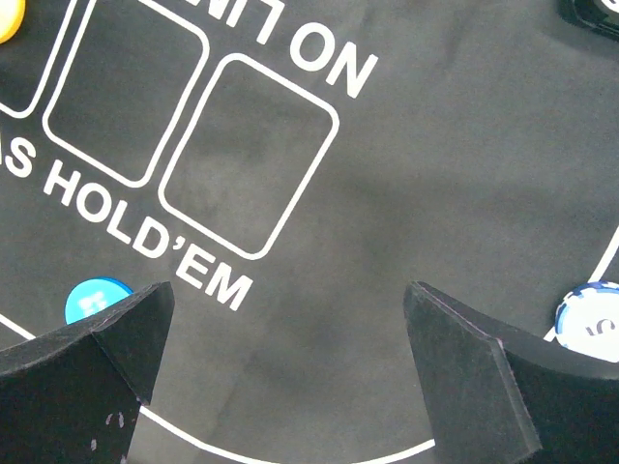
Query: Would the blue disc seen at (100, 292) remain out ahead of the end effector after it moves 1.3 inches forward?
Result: yes
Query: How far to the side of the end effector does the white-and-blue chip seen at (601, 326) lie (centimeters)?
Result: right: 15.4
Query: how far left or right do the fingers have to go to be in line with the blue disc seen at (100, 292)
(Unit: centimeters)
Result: left: 11.3
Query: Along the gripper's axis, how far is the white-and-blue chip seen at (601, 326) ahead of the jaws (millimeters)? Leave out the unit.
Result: 14
